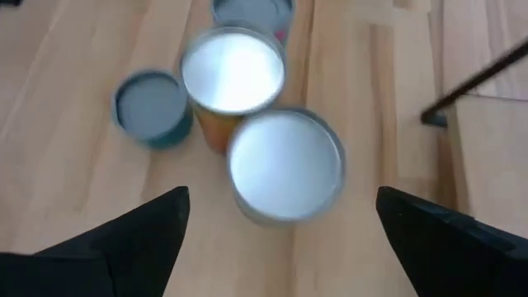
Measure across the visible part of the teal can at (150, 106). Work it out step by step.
Real size: about 7.1 cm
Edges: (124, 80), (183, 139)
Size in pixels = sqrt((183 - 124)^2 + (139 - 80)^2) = 83 px
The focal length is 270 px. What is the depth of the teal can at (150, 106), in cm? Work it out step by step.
Depth = focal length * real size / size in pixels = 270 * 7.1 / 83 = 23.1 cm
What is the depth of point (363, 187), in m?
0.25
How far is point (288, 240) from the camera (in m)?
0.23
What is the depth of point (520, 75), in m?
0.29
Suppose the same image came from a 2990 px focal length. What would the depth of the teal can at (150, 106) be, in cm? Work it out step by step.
Depth = focal length * real size / size in pixels = 2990 * 7.1 / 83 = 255.8 cm
